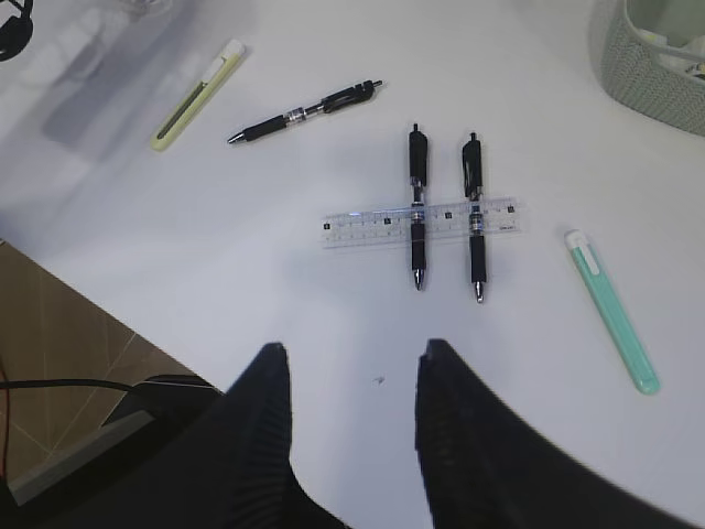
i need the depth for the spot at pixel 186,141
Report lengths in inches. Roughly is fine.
20 inches from the camera.

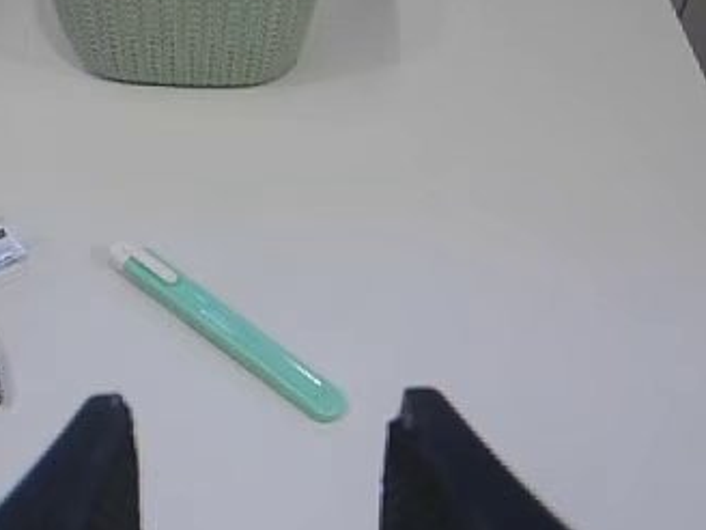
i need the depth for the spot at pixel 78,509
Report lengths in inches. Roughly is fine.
4 inches from the camera.

